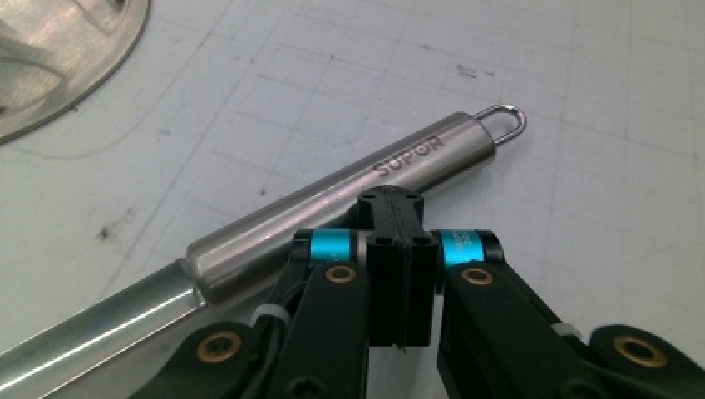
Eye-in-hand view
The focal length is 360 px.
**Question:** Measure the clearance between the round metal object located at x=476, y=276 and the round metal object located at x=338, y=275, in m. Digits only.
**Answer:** 0.02

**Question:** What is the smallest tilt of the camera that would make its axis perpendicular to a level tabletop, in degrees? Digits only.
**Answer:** 26

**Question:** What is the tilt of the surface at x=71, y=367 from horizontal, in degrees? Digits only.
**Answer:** 35

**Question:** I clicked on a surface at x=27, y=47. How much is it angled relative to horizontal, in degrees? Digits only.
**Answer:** 5

